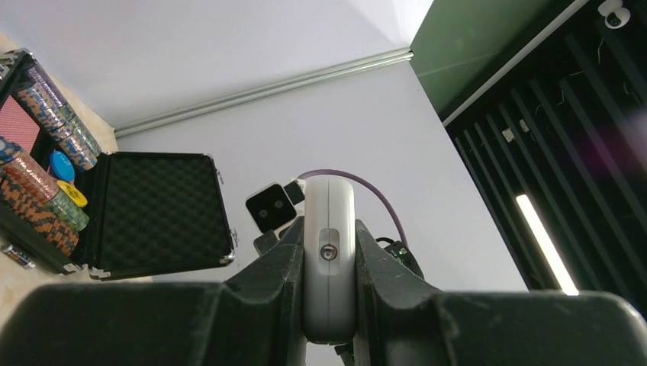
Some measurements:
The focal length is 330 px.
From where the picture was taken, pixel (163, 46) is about 0.710 m away.
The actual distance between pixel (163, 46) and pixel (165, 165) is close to 0.262 m.
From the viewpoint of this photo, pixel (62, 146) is 0.528 m away.
